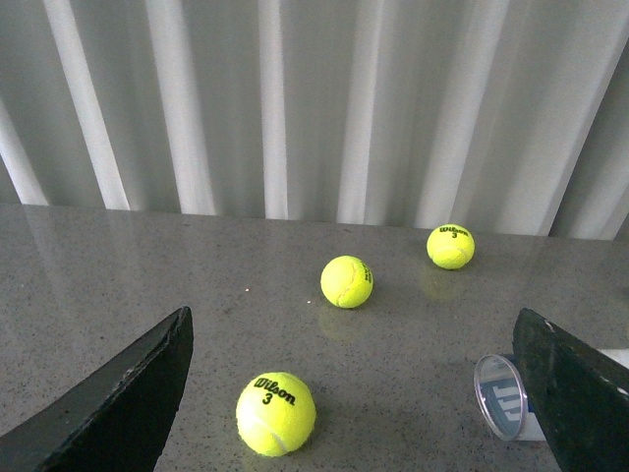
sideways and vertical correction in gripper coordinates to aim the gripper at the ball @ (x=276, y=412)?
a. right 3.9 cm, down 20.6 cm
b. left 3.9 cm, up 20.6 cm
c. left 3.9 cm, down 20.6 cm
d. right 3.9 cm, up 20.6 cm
c.

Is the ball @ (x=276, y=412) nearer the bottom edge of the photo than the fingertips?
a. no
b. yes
b.

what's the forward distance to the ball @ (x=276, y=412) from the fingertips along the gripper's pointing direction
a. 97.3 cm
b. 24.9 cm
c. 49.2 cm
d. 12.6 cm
d.

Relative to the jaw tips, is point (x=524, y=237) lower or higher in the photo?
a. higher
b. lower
a.

